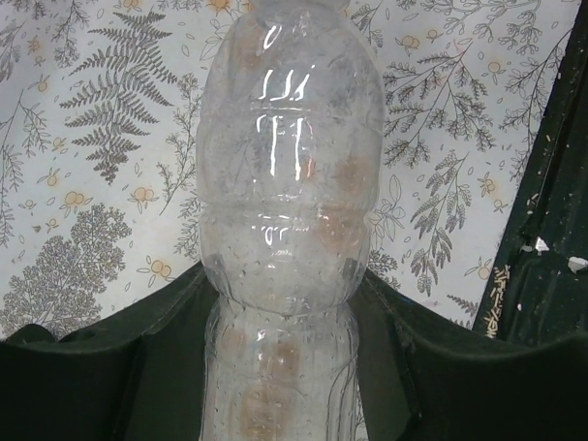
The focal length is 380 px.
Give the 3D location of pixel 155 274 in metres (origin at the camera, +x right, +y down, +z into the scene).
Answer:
(-0.107, 0.042, 0.290)

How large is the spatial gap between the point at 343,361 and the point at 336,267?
0.088ft

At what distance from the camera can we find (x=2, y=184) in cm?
31.5

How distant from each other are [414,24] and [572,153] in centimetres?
15.6

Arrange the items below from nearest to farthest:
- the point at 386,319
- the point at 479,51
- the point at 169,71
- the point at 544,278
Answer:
the point at 386,319
the point at 544,278
the point at 479,51
the point at 169,71

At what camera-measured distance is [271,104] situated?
3.80 inches

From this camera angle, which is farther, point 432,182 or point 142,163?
point 142,163

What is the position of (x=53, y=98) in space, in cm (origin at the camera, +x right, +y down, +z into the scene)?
(-20.9, -10.6, 32.4)

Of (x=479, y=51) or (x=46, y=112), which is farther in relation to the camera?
(x=46, y=112)

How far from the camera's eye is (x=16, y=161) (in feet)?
1.040

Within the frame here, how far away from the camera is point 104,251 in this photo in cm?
29.7

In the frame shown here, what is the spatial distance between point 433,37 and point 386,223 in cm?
15.6

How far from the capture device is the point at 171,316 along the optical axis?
9.0 cm

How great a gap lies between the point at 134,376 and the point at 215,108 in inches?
2.78

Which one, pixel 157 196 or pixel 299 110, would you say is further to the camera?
pixel 157 196

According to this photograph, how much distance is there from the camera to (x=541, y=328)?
26.5cm

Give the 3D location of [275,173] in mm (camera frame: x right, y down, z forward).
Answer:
(-5, -11, 94)

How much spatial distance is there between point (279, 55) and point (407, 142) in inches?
8.30

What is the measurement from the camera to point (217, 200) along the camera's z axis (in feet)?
0.333

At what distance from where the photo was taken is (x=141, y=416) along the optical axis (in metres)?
0.073

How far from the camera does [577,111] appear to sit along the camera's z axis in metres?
0.288

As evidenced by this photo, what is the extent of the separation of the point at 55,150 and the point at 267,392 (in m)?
0.311

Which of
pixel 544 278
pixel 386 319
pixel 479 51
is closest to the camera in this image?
pixel 386 319
